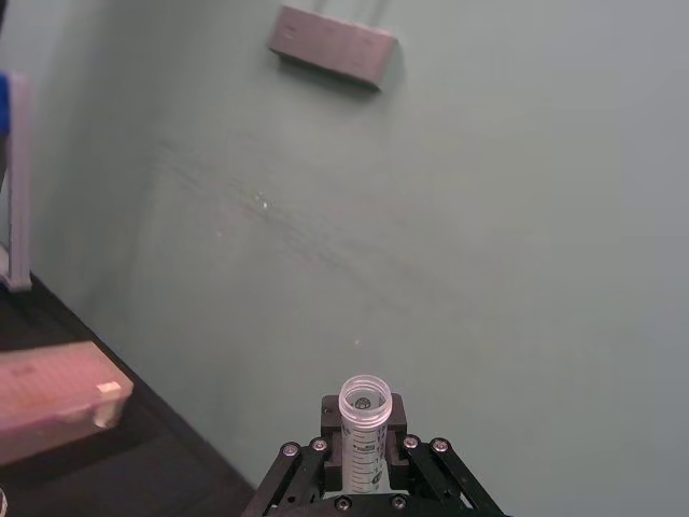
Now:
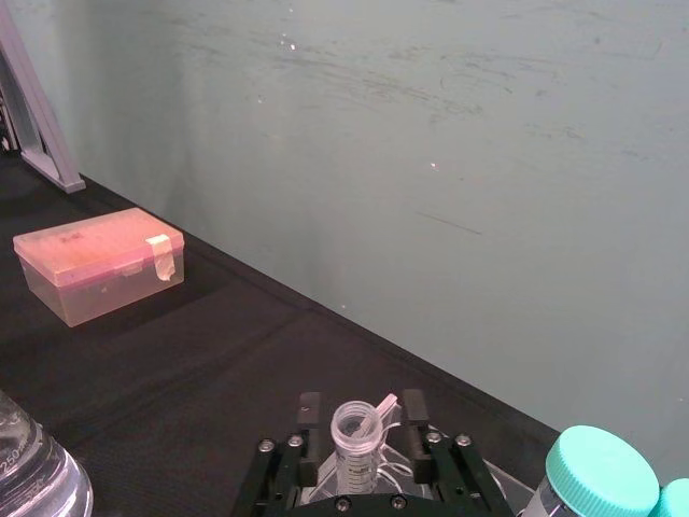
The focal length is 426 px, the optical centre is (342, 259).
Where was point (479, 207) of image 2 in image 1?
[392, 388]
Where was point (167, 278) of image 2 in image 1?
[103, 424]
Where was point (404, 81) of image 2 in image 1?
[352, 265]
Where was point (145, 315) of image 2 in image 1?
[70, 463]
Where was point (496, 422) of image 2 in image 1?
out of view
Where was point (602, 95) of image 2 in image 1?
[500, 329]
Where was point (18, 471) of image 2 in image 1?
out of view
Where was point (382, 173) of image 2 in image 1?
[315, 334]
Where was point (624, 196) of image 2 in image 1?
[507, 413]
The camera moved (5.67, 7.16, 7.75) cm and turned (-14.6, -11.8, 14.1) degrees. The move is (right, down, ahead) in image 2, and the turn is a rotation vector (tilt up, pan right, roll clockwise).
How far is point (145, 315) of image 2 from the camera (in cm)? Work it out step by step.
In image 1: (70, 463)
Lens distortion: small
Without the rotation = (70, 463) rotated by (14.6, 11.8, -14.1) degrees = (232, 370)
Disparity in x = 232 − 145 = 87 px
Pixels from centre = 232 − 342 = -110 px
Depth = (focal length × move right − pixels from centre × move ahead) / disparity = (426 × 5.67 − (-110) × 7.75) / 87 = (2415.42 − (-852.5)) / 87 = 3267.92 / 87 = 37.6 cm
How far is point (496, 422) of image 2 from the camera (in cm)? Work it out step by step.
In image 1: out of view, so can't triangulate
Estimated depth ≈ 32.6 cm
